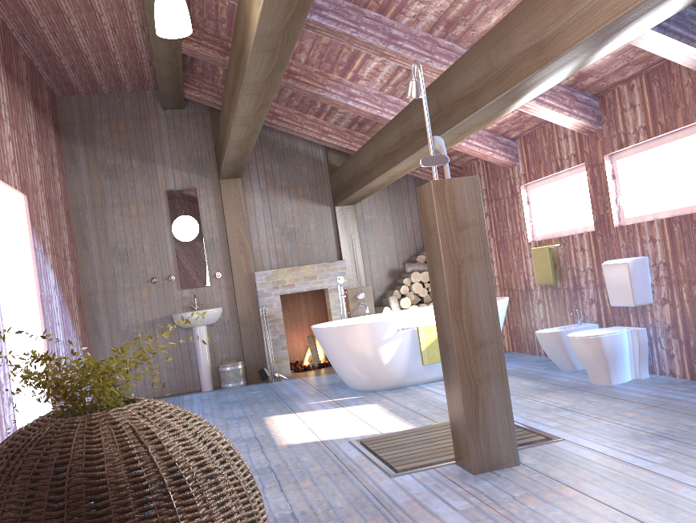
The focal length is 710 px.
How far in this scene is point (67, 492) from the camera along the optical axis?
1.89 metres

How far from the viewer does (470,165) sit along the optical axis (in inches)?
331

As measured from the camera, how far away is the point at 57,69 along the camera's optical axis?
7498mm

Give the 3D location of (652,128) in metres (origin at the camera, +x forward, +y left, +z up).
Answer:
(5.03, -2.18, 0.95)

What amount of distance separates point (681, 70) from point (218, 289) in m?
5.73

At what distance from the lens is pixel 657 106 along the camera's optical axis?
495cm

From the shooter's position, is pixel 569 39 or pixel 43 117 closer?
pixel 569 39

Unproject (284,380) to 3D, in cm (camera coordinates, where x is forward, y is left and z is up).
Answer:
(828, 73, -138)

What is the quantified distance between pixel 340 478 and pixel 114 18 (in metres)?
4.66

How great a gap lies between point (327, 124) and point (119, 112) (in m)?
2.49

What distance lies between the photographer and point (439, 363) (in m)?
6.48

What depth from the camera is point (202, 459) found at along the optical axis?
6.95 feet

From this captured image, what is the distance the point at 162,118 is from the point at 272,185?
4.98 feet

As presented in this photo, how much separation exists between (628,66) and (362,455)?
10.7ft

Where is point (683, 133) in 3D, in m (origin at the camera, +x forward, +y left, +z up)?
(4.81, -2.30, 0.87)

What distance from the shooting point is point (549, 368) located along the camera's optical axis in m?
6.38

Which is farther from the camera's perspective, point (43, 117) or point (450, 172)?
point (450, 172)

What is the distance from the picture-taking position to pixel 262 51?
4.26 metres

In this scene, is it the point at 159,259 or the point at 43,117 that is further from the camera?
the point at 159,259

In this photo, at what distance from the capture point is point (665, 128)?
489cm

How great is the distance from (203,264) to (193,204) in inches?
28.9

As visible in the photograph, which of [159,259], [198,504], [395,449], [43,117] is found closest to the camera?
[198,504]

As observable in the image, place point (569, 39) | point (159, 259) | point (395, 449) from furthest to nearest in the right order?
point (159, 259) > point (395, 449) > point (569, 39)
